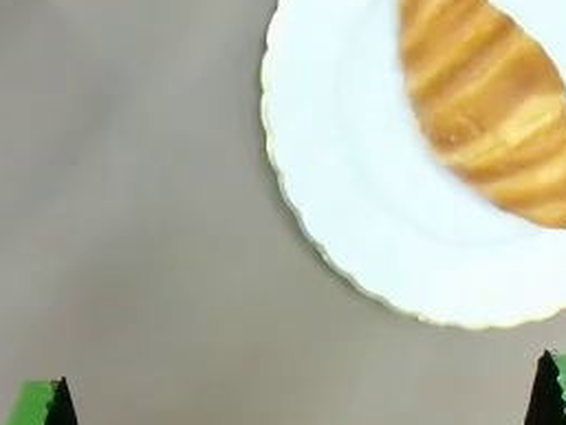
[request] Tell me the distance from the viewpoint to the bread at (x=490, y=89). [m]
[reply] 0.354 m
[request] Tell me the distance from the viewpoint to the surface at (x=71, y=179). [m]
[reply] 0.363 m
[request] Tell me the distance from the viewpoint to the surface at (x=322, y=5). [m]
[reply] 0.364 m
